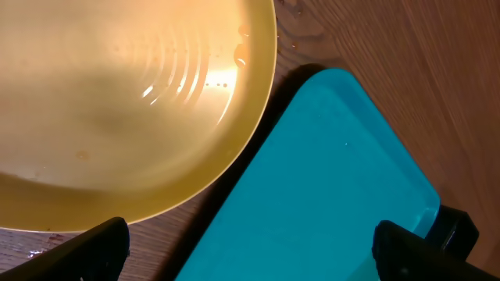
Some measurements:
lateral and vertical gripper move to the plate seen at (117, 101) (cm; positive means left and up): 7.7, 2.8
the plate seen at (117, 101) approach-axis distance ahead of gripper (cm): 7.1
